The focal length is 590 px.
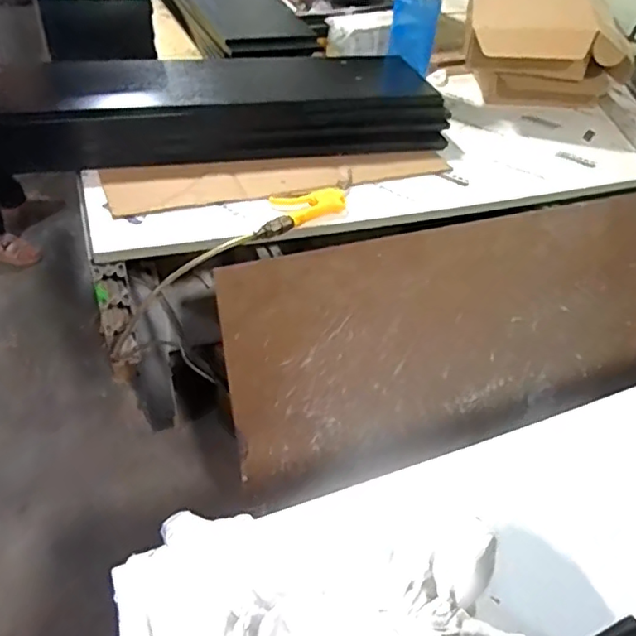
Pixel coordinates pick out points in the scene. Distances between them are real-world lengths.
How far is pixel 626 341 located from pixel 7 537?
1.58 metres

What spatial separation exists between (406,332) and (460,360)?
168 mm

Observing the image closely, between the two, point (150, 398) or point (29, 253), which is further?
point (29, 253)

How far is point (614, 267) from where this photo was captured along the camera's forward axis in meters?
1.33

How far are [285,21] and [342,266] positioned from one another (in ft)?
2.50

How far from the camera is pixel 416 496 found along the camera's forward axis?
57.7cm

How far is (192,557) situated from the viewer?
0.51 meters

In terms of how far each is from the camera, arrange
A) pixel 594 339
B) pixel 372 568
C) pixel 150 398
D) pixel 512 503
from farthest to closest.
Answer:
pixel 150 398 → pixel 594 339 → pixel 512 503 → pixel 372 568

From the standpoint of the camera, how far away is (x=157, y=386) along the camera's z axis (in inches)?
61.82

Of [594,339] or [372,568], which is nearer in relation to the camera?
[372,568]

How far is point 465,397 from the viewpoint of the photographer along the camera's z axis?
132.7 centimetres

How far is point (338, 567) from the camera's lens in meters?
0.50

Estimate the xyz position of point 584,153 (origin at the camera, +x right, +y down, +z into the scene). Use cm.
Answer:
(56.7, -35.0, 126.1)

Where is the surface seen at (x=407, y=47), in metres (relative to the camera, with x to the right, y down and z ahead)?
(0.203, -0.610, 1.337)

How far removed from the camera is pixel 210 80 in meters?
1.12

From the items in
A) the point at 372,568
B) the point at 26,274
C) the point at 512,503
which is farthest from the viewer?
the point at 26,274

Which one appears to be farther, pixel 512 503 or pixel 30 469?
pixel 30 469

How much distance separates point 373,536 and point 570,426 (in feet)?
0.91

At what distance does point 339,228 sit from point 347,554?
60.5cm

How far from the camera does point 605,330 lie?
140.9 cm

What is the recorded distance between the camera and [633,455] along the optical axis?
65.6cm

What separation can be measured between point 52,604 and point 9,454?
0.44 m

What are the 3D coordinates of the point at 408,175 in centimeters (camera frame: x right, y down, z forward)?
(17.2, -27.0, 112.1)
